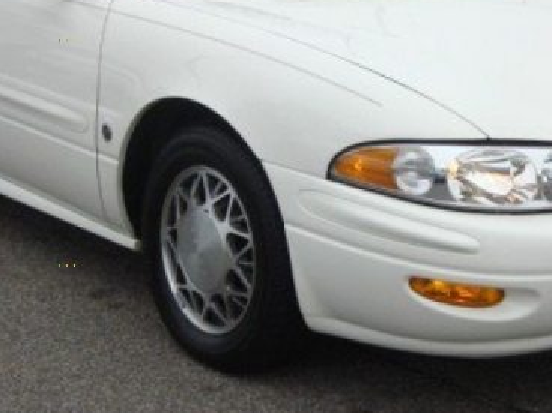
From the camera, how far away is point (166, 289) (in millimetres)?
3786

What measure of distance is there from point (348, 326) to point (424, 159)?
50 cm

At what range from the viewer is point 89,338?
155 inches

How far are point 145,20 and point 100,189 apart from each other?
57 centimetres

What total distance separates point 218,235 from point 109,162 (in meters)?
0.56

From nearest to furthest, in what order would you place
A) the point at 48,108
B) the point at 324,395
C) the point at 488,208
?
the point at 488,208 < the point at 324,395 < the point at 48,108

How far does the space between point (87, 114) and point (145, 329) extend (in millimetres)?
696

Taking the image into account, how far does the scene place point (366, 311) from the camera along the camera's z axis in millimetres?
3103

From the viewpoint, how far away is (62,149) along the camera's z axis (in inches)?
162

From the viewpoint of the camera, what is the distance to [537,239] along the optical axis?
2.89m

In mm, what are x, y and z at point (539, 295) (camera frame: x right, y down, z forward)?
(614, 208, 2916)

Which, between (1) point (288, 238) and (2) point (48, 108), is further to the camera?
(2) point (48, 108)

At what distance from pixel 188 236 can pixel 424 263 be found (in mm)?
921

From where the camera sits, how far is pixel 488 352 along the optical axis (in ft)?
9.99

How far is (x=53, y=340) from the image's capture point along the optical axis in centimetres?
391

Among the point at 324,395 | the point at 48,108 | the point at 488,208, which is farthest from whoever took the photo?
the point at 48,108

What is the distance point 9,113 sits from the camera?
437 centimetres

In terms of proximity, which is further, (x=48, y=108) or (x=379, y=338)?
(x=48, y=108)

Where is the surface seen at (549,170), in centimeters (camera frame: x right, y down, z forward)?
(64, -8, 294)

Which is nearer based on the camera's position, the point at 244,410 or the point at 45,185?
the point at 244,410

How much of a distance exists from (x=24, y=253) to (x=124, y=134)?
3.90ft

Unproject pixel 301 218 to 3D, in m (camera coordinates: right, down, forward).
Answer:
(0.06, 0.03, 3.18)

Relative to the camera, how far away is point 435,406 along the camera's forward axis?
11.2ft
